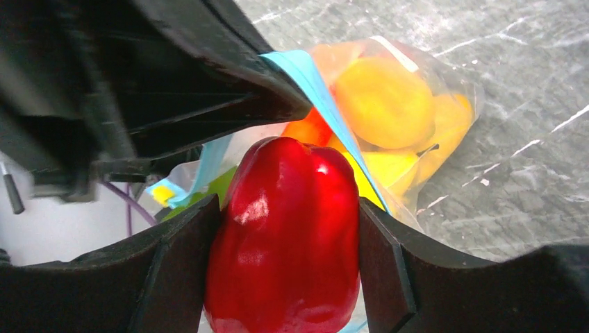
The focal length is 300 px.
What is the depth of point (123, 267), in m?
0.07
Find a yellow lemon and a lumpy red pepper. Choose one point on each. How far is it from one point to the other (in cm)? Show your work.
Yellow lemon: pixel (383, 96), depth: about 22.0 cm
Lumpy red pepper: pixel (283, 277), depth: about 11.6 cm
Difference across the image: about 11.5 cm
Depth difference = 22.0 - 11.6 = 10.4 cm
Total distance = sqrt(difference across the image^2 + depth difference^2) = sqrt(11.5^2 + 10.4^2) = 15.5 cm
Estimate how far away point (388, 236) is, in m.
0.09
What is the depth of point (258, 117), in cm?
13.5
